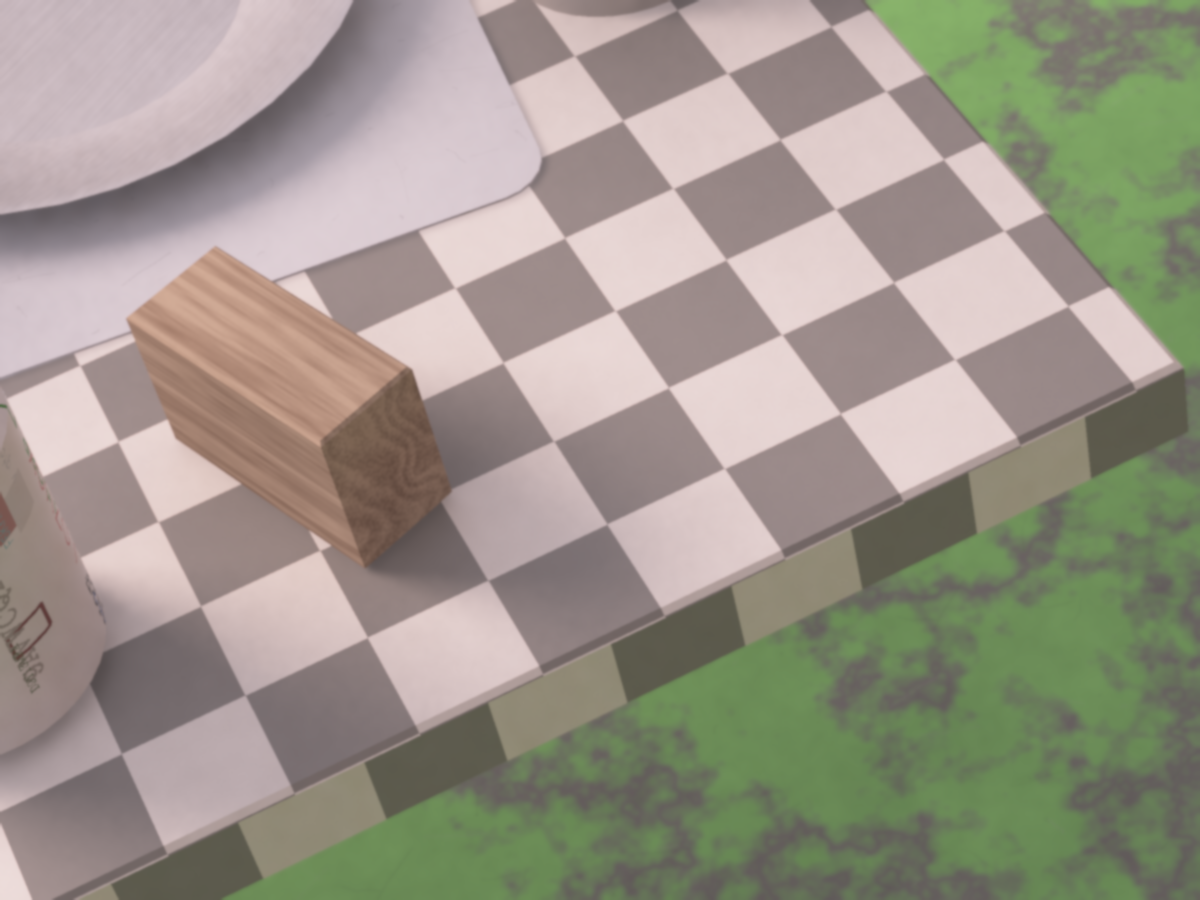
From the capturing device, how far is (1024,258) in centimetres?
88.3

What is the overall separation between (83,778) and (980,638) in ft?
2.857

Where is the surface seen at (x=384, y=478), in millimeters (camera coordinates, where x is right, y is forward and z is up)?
(-56, 838, -7)

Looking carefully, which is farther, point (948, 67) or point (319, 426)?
point (948, 67)

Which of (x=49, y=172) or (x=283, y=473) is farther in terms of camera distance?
(x=49, y=172)

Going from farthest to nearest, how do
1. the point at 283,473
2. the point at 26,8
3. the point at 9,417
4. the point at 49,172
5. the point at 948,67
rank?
the point at 948,67, the point at 26,8, the point at 49,172, the point at 283,473, the point at 9,417

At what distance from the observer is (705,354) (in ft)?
2.887

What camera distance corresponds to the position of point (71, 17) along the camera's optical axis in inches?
40.07

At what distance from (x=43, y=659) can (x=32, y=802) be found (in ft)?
0.121

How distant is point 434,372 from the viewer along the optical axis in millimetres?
894

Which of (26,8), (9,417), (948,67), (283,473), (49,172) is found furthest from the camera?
(948,67)

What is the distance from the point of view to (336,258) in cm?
93.0

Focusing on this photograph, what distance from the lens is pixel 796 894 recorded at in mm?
1549

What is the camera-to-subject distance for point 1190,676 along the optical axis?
5.222 ft

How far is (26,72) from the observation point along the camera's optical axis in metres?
1.004

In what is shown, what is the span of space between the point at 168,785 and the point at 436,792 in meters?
0.068

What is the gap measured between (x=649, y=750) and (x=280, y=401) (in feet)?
2.684

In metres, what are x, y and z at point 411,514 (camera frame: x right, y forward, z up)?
(-0.050, 0.853, -0.017)

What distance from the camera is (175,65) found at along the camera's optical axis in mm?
993

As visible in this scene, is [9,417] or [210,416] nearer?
[9,417]

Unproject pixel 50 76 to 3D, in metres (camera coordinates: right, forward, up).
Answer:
(-0.169, 1.000, 0.115)

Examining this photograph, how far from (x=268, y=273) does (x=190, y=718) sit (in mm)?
157
